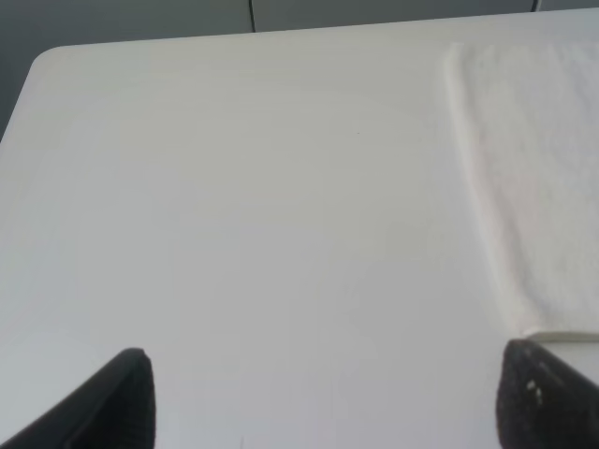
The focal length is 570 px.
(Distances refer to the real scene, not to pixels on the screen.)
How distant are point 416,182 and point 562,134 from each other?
0.465 ft

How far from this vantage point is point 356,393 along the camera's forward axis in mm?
380

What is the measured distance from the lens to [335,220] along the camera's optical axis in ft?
1.56

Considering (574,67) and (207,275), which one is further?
(574,67)

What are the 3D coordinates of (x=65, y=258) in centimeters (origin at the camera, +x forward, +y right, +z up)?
(46.0, -19.2, -2.5)

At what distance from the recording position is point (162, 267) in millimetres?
451

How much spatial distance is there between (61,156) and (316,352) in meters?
0.31

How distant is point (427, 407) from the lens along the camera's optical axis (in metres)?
0.37

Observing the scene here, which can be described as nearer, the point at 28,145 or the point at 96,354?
the point at 96,354

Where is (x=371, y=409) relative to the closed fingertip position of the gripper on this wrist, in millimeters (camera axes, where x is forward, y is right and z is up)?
(249, 40, -88)

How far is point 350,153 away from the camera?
1.724 feet

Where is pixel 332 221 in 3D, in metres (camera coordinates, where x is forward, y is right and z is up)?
(0.476, 0.024, 0.005)

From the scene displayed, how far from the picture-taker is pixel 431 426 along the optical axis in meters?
0.36

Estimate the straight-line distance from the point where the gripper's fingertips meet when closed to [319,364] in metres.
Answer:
0.28

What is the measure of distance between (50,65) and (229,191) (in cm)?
28.5

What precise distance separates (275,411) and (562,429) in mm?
298

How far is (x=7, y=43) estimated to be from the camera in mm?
754

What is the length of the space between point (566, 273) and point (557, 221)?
4.3 centimetres

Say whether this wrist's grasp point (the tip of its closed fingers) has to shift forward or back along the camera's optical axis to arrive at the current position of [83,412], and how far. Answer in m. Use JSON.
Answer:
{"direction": "back", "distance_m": 0.031}

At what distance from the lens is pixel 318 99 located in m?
0.58

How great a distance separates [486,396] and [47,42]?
0.69 meters

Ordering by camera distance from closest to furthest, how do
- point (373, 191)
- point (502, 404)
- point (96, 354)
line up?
1. point (502, 404)
2. point (96, 354)
3. point (373, 191)

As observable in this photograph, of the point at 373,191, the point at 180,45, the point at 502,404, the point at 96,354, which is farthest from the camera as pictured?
the point at 180,45

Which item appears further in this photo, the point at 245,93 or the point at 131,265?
the point at 245,93

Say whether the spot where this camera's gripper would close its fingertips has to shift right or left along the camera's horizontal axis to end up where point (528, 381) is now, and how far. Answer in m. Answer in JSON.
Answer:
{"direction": "right", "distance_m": 0.039}

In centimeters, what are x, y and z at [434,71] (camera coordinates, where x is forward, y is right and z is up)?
(59.9, 13.7, 16.4)

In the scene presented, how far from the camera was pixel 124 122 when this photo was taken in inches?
22.15
